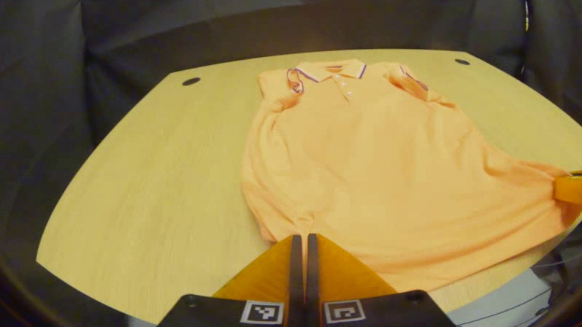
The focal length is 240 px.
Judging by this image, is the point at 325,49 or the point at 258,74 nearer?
the point at 258,74

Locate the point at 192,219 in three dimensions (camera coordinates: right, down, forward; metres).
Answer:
(-0.121, 0.081, 0.264)

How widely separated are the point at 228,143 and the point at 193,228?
17.3 cm

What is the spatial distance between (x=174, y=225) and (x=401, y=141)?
329 millimetres

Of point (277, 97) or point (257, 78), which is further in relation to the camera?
point (257, 78)

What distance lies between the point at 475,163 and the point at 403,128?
0.422 feet

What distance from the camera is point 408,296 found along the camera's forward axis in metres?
0.071

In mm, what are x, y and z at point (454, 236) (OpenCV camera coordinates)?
(163, 91, 186)

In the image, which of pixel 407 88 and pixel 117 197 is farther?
pixel 407 88

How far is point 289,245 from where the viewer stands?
14.1 centimetres

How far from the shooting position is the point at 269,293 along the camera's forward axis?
91 millimetres

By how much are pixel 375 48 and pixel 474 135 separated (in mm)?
566

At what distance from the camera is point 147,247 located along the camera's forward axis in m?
0.233

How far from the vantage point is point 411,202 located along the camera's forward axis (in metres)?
0.233

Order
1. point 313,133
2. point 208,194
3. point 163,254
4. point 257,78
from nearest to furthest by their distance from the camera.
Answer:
point 163,254 → point 208,194 → point 313,133 → point 257,78

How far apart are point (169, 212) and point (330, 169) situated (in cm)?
22.1

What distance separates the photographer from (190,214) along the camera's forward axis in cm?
26.9

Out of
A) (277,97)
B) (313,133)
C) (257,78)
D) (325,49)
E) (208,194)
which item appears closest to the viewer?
(208,194)

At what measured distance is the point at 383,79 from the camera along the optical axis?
1.501 ft

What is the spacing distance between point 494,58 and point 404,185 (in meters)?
0.803

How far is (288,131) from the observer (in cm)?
35.7

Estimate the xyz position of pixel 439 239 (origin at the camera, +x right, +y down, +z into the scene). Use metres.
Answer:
(0.145, 0.092, 0.189)

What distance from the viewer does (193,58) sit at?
71.4cm
